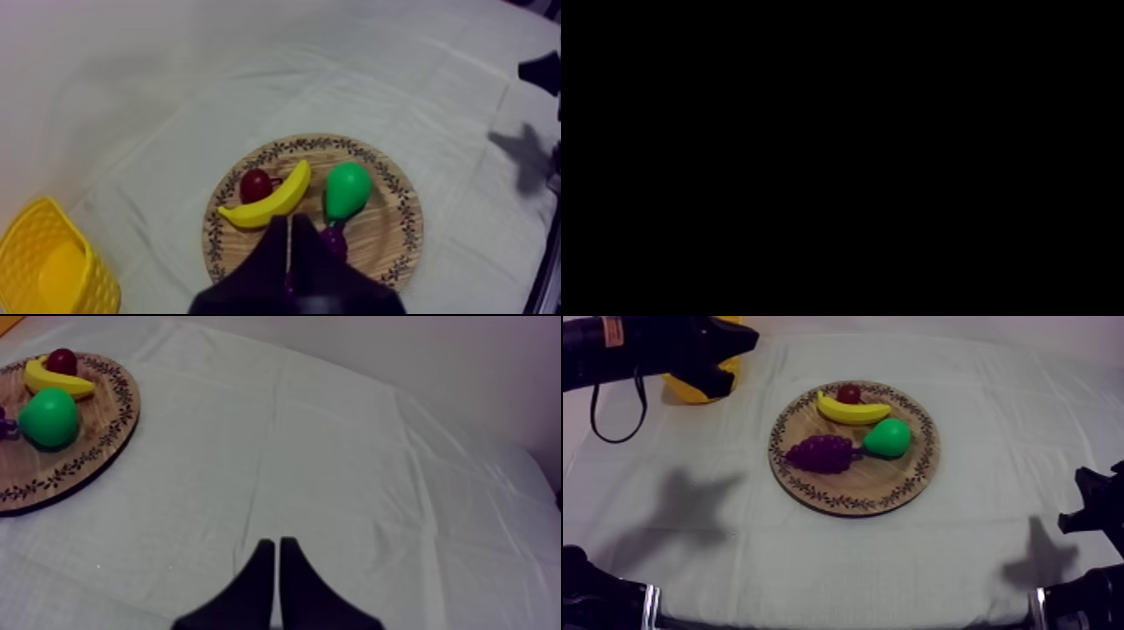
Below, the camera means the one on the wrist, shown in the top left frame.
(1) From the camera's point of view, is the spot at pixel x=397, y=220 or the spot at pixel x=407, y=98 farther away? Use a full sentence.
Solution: Of the spot at pixel x=407, y=98 and the spot at pixel x=397, y=220, the one with the larger depth is the spot at pixel x=407, y=98.
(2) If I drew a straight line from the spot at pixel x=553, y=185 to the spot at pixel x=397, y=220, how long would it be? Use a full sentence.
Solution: The distance of the spot at pixel x=553, y=185 from the spot at pixel x=397, y=220 is about 320 mm.
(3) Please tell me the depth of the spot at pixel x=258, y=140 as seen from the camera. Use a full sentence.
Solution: The camera depth at the spot at pixel x=258, y=140 is 587 mm.
